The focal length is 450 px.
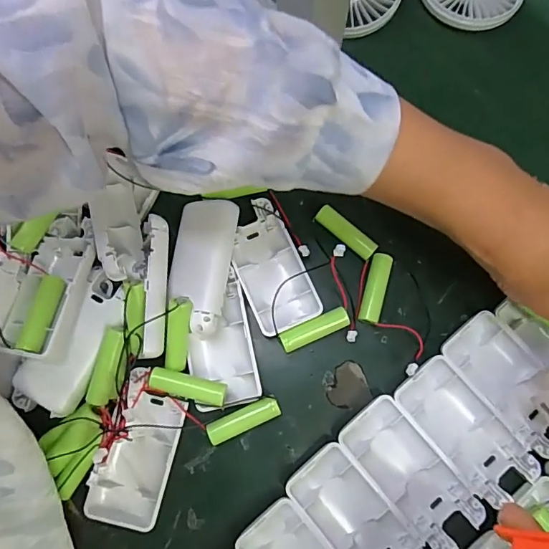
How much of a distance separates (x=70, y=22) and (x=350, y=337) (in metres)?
0.237

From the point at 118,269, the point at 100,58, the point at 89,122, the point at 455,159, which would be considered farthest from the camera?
the point at 118,269

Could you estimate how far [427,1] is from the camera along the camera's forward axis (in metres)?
0.392

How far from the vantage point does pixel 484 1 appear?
39.1cm

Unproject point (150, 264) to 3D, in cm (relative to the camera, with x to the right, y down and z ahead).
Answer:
(-8.0, -0.7, 28.6)

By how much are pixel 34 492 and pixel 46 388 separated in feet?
0.216

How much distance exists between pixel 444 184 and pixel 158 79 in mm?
145

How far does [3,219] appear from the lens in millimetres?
227

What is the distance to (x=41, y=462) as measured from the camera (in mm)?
239

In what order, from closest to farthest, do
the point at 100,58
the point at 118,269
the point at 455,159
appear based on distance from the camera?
1. the point at 100,58
2. the point at 455,159
3. the point at 118,269

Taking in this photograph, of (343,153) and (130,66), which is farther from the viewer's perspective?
(343,153)

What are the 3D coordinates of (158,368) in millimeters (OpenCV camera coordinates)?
(-76, 62, 291)

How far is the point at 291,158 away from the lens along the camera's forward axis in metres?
0.214

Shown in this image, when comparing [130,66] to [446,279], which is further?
[446,279]

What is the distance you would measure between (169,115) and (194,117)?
0.011m

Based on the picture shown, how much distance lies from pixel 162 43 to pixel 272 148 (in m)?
0.064

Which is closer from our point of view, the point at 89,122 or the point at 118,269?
the point at 89,122

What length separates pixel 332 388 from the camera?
12.16 inches

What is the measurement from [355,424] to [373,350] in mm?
54

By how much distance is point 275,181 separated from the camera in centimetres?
22.7

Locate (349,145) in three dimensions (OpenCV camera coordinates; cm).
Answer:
(3.6, -6.2, 21.2)

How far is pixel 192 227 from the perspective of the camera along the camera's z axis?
12.44 inches

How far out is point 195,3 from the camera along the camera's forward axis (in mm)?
195
